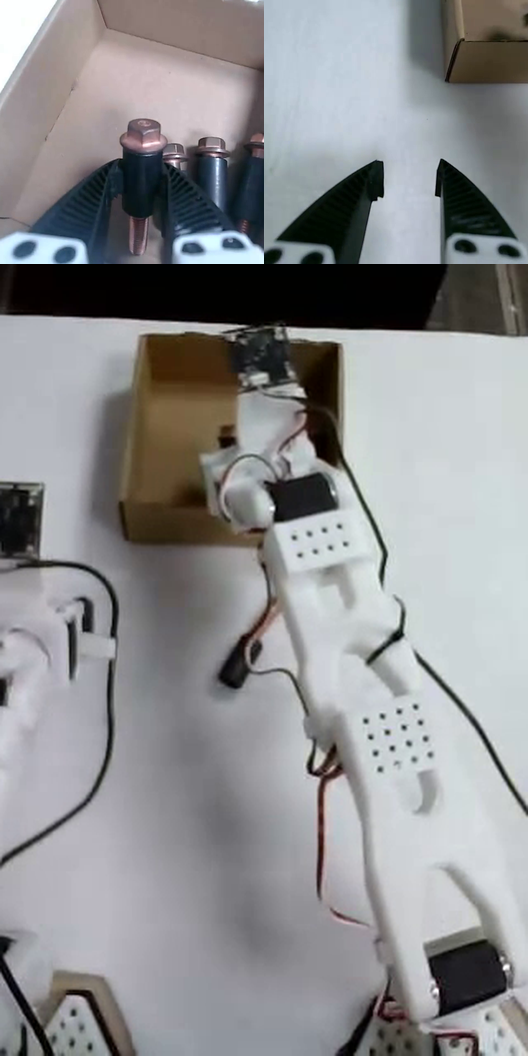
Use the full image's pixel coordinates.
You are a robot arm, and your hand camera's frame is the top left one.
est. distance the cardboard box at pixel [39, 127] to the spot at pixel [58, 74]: 3.7 centimetres
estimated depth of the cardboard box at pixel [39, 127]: 16.7 centimetres
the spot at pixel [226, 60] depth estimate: 18.7 centimetres
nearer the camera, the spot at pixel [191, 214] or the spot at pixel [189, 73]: the spot at pixel [191, 214]
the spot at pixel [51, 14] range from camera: 15.1 centimetres
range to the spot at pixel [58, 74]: 17.1 centimetres
